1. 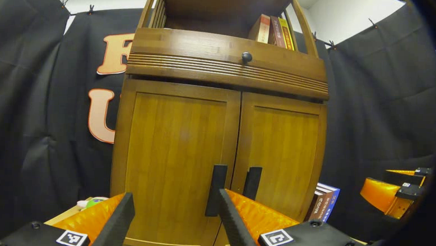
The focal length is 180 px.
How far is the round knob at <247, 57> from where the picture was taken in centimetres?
40.2 cm

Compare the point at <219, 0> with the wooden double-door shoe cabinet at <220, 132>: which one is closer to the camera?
The wooden double-door shoe cabinet at <220, 132>

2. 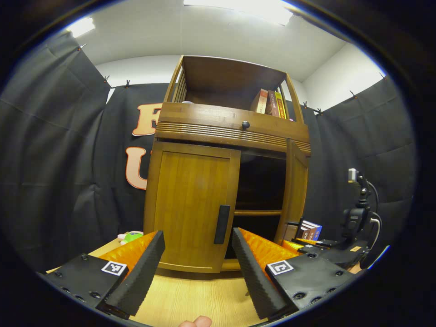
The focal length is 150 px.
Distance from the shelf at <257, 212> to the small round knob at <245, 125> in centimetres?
33.0 cm

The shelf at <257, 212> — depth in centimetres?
45.9 cm

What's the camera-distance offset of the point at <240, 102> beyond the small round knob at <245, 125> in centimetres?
46.3 cm

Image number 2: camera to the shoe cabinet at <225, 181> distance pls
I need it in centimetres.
44.5 cm

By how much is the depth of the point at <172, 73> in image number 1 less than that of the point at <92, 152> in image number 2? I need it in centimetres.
37.0 cm

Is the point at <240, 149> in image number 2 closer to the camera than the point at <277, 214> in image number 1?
No

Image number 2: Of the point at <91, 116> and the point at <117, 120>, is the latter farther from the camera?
Yes

